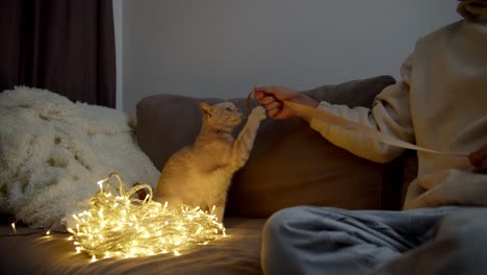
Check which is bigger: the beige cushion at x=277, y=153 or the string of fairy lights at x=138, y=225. beige cushion
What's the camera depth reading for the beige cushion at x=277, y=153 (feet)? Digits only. 7.2
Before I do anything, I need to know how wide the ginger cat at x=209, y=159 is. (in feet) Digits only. 0.5
